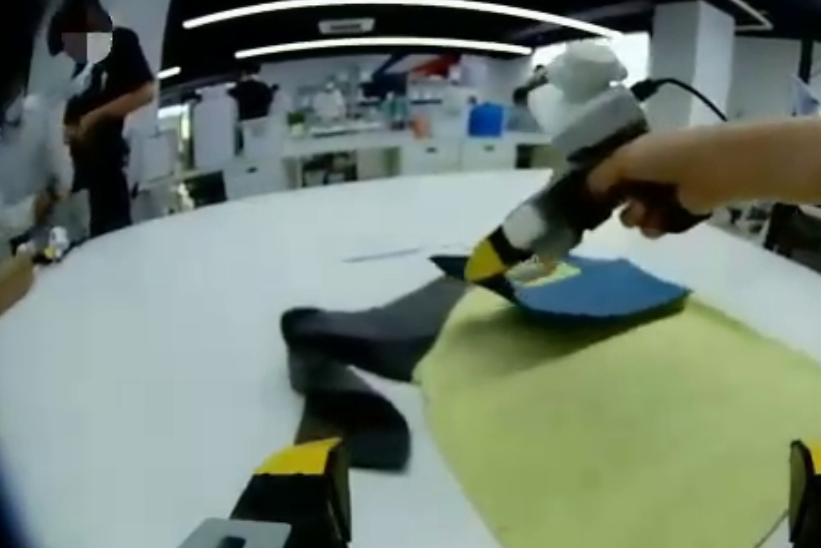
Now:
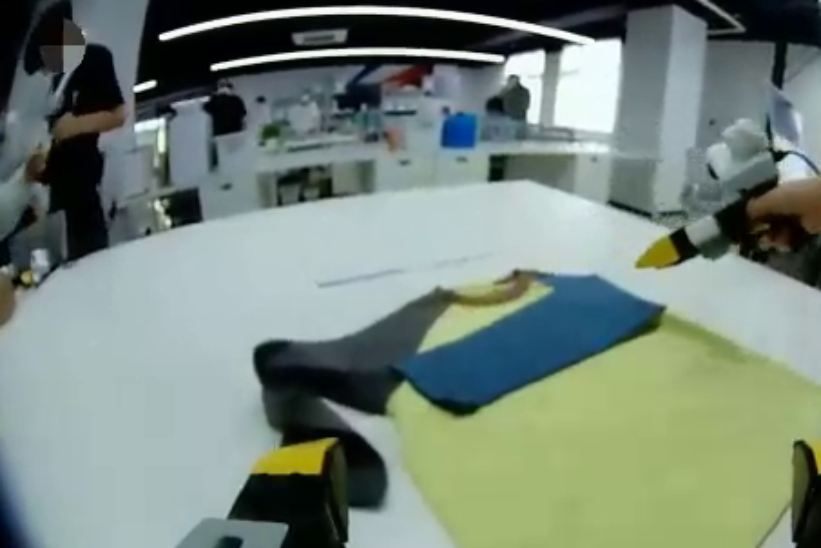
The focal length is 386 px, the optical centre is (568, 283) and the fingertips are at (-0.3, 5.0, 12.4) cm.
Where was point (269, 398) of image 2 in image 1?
[294, 363]
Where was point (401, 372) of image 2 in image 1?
[428, 343]
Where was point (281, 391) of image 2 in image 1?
[308, 356]
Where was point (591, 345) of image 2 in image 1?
[617, 324]
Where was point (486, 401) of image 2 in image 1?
[511, 374]
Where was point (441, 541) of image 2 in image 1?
[463, 506]
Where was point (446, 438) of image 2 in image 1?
[472, 408]
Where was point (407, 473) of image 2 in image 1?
[432, 439]
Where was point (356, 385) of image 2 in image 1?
[382, 353]
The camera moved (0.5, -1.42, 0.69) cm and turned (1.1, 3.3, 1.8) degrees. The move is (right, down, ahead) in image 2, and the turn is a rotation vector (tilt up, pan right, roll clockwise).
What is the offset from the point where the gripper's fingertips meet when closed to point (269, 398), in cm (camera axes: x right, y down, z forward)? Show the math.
Same point in image 1: (294, 363)
Lens distortion: too large to triangulate
Depth ~ 22.7 cm
Right of the camera ~ -23.7 cm
Down from the camera ~ 9.1 cm
From the fingertips = (right, down, depth) - fingertips = (-23.7, 9.1, 22.7) - (-0.3, 5.0, 12.4) = (-23.4, 4.1, 10.3) cm
Between the fingers? no
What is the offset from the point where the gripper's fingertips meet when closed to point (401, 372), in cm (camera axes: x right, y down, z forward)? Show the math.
Same point in image 1: (428, 343)
Lens distortion: too large to triangulate
Depth ~ 31.1 cm
Right of the camera ~ -14.7 cm
Down from the camera ~ 7.9 cm
From the fingertips = (right, down, depth) - fingertips = (-14.7, 7.9, 31.1) - (-0.3, 5.0, 12.4) = (-14.4, 2.9, 18.7) cm
Between the fingers? no
